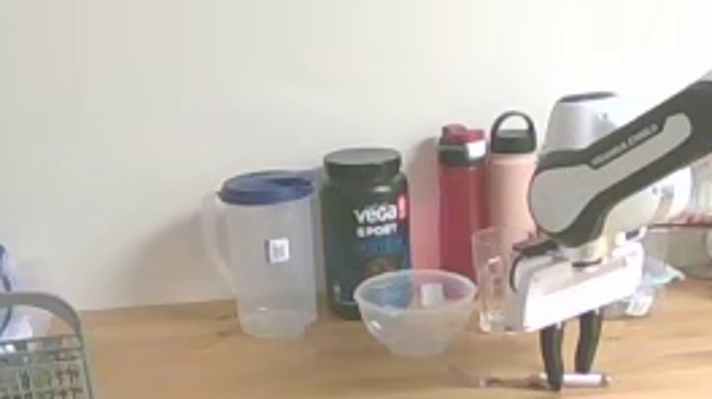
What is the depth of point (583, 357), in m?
1.311
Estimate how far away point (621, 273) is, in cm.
127.7
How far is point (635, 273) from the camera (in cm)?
129.1
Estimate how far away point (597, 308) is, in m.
1.283
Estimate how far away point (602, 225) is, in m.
1.056
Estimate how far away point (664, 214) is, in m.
1.106
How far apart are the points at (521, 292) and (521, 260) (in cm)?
3.6
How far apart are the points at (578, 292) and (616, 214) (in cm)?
19.7
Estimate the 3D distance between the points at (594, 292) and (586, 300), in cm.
1.5
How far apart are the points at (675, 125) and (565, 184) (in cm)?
13.3
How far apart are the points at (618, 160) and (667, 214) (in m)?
0.141
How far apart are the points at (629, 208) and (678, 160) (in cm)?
12.1
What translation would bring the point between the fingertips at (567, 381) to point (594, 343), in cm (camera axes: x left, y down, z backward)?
-3.0, -4.6, 1.2
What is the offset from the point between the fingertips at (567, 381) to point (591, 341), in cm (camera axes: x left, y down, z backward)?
-2.6, -4.9, 1.6
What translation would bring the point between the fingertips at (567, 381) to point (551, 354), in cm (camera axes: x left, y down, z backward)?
2.8, -3.3, 4.4
